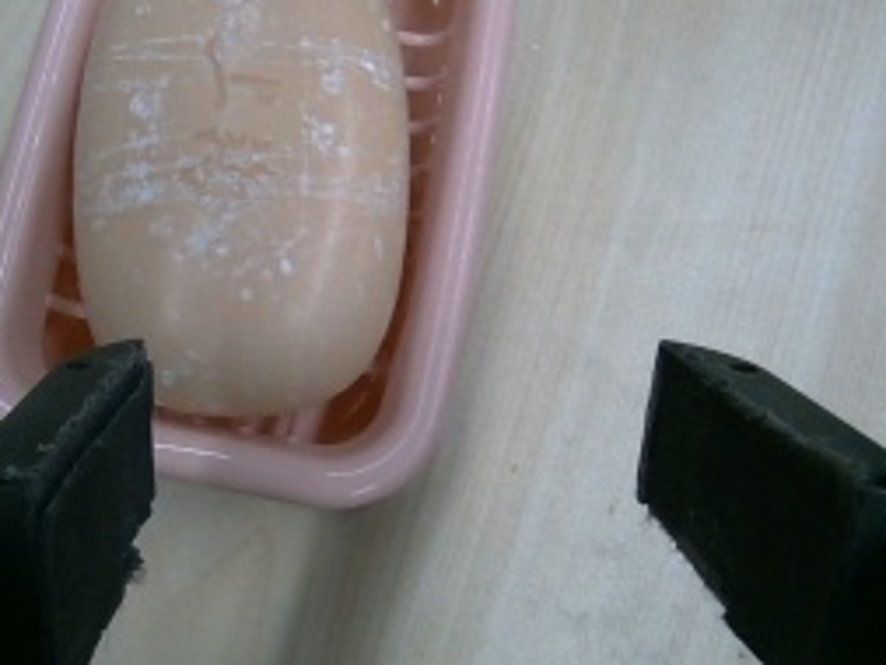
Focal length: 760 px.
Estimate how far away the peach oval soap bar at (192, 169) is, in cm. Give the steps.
Real span ≈ 5.6 cm
Opposite edges: (75, 169), (407, 169)
Apparent span = 407 - 75 = 332 px
Distance = focal length · real span / apparent span = 760 · 5.6 / 332 = 12.8 cm
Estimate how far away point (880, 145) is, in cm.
17.1
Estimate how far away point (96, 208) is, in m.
0.126
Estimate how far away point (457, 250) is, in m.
0.133
